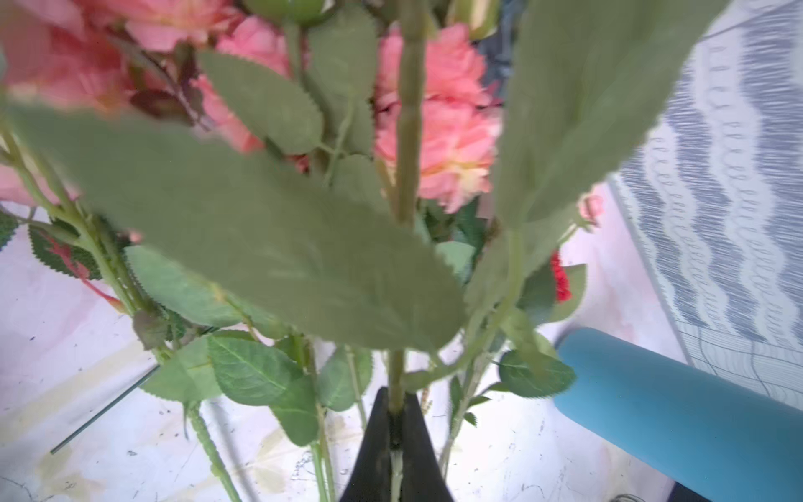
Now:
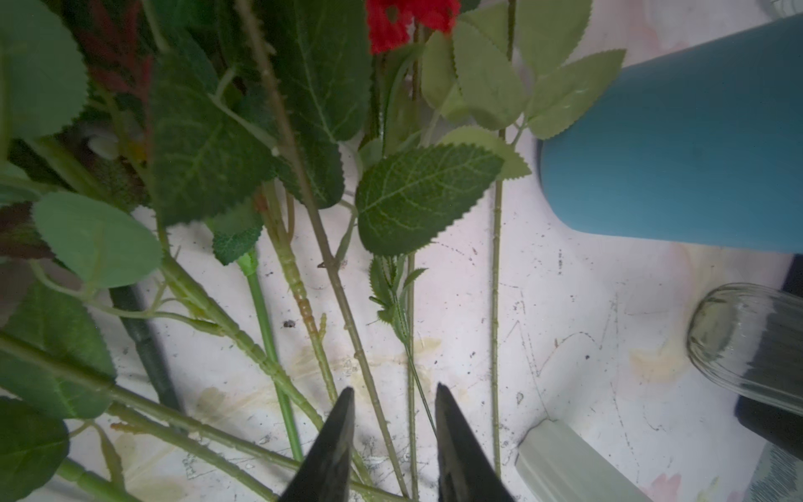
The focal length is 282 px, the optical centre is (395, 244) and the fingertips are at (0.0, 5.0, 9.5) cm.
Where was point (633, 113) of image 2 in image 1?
[616, 368]
